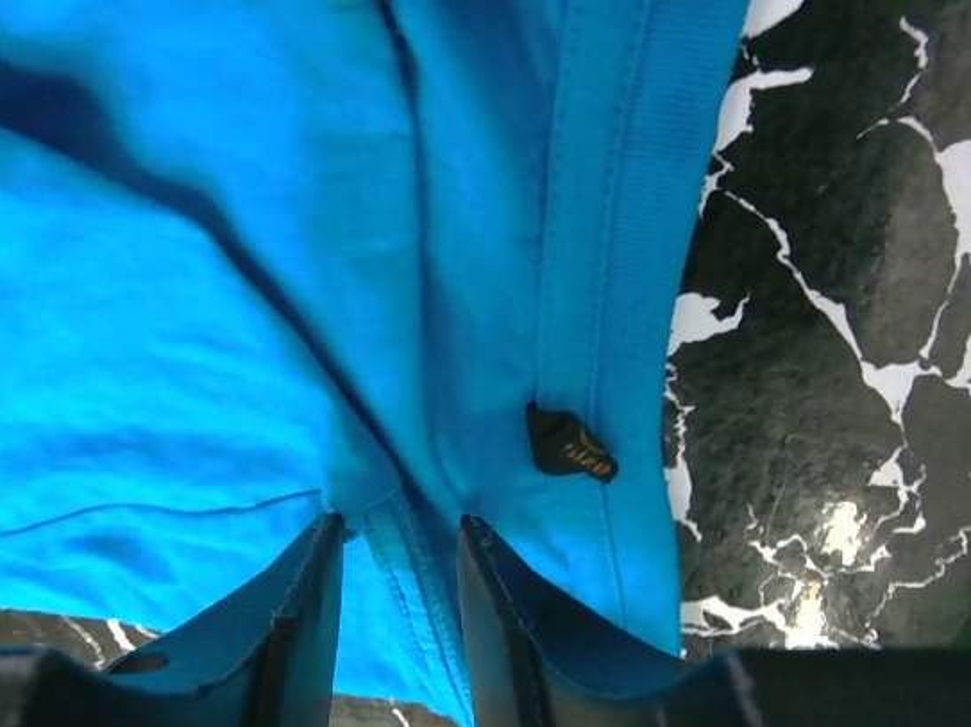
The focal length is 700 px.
**Planning a pinch grasp on the small black tag at 569,442: how wide is it (mm)?**
16 mm.

**What's the depth to the small black tag at 569,442 (mm)?**
124 mm.

